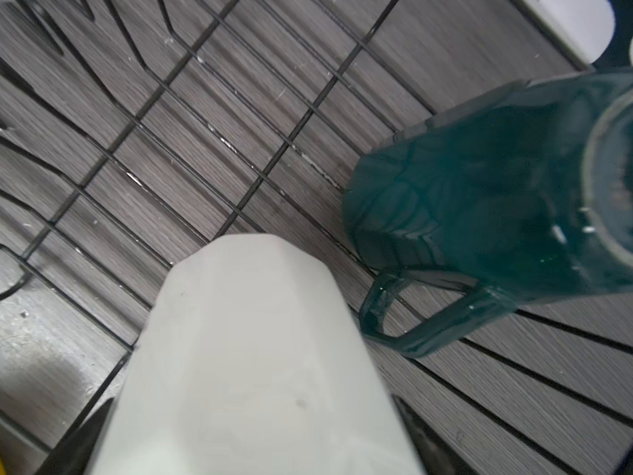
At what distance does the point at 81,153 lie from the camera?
165mm

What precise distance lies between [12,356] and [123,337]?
7.1 cm

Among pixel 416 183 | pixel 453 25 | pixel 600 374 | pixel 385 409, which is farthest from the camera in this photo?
pixel 600 374

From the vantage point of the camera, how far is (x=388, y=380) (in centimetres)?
23.6

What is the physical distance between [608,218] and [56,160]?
0.25 meters

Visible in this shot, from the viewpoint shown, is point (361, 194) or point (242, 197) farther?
point (242, 197)

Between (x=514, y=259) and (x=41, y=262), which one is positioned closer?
(x=514, y=259)

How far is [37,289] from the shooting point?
0.527 ft

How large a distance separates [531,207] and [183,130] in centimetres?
18.0

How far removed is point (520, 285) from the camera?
114 mm

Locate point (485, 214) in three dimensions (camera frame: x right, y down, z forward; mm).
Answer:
(52, -7, 111)

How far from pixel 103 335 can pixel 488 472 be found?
29.9cm

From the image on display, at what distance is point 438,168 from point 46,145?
0.22 meters

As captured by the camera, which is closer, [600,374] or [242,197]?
[242,197]

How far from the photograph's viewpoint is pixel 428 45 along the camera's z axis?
0.795 ft

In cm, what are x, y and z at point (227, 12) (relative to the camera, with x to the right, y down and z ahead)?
(-5.9, -13.9, 19.2)

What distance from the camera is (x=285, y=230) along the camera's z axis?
209mm

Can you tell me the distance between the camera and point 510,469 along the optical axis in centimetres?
26.7

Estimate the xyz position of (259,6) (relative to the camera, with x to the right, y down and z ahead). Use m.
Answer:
(-0.040, -0.146, 0.201)

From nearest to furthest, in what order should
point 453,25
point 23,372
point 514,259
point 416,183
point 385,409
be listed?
point 385,409 → point 514,259 → point 416,183 → point 23,372 → point 453,25

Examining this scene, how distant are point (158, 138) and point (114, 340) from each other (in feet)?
0.41

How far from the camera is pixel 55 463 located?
0.05m

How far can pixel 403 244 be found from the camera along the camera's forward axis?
0.15 metres
